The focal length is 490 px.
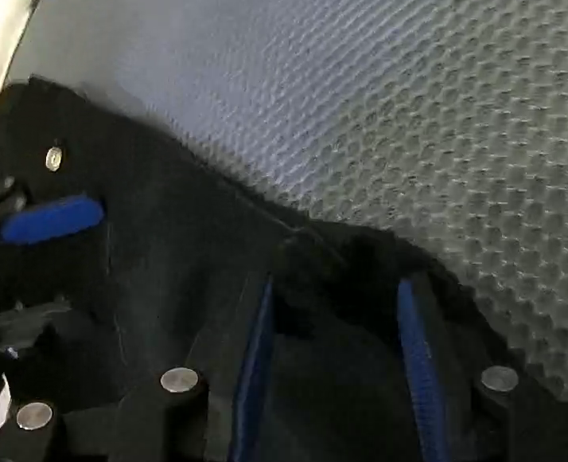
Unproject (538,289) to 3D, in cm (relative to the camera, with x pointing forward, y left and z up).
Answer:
(9.9, -5.6, -1.5)

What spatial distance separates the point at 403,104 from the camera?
131 millimetres

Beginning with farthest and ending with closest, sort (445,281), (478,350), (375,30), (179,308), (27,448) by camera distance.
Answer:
(179,308), (375,30), (445,281), (478,350), (27,448)

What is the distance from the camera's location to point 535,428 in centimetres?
6.5

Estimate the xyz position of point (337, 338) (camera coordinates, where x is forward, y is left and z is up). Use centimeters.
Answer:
(13.6, -1.5, -3.0)

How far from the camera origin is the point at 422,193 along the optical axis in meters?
0.125

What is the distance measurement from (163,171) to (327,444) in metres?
0.124

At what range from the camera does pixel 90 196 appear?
0.760 feet

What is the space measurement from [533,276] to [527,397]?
1.46 inches

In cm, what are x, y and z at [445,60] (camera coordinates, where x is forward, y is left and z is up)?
(12.4, -4.4, 4.6)

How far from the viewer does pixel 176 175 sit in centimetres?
19.3

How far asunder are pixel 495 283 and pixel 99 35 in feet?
0.995

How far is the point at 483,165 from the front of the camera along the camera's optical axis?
113 millimetres

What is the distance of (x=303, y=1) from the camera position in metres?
0.167

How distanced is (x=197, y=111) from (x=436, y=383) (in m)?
0.156

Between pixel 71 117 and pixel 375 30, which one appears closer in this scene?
pixel 375 30

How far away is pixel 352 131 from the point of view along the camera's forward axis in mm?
144

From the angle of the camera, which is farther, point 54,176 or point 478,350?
point 54,176

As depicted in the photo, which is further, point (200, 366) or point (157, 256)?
point (157, 256)

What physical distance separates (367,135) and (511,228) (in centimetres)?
5.2

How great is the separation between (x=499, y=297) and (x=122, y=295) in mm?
164

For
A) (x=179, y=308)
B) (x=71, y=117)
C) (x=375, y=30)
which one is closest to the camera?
(x=375, y=30)

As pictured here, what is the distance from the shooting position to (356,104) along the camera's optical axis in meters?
0.143
